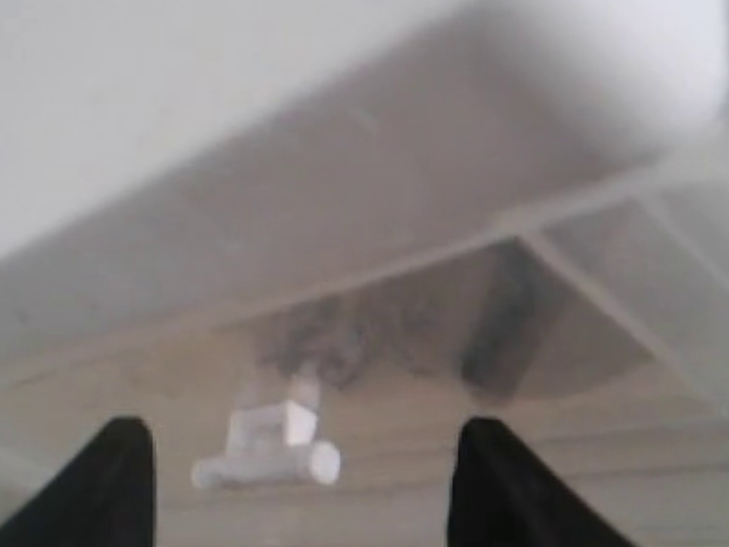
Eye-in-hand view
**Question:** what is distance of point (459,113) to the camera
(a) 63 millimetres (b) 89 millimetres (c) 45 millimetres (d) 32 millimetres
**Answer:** (a) 63 millimetres

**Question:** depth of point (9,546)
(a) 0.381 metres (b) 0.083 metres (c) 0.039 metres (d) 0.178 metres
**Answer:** (b) 0.083 metres

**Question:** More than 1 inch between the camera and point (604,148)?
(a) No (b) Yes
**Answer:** (b) Yes

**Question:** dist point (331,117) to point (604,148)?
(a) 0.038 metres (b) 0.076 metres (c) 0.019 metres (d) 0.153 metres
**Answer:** (c) 0.019 metres

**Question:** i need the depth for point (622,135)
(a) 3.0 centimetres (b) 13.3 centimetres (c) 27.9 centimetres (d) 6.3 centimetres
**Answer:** (d) 6.3 centimetres

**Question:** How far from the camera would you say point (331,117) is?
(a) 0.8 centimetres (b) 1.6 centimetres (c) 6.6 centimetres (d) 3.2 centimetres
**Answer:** (c) 6.6 centimetres

